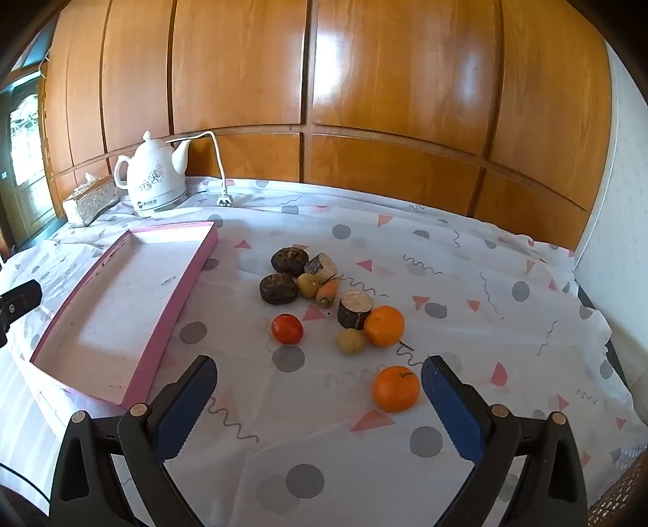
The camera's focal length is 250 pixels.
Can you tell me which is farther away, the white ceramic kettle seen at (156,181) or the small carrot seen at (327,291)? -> white ceramic kettle
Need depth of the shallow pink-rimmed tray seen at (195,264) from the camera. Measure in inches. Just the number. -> 11.4
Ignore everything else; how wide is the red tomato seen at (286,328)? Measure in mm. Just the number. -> 31
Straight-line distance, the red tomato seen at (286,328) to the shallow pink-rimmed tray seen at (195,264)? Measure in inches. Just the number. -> 6.1
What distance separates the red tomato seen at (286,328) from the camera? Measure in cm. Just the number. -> 23.3
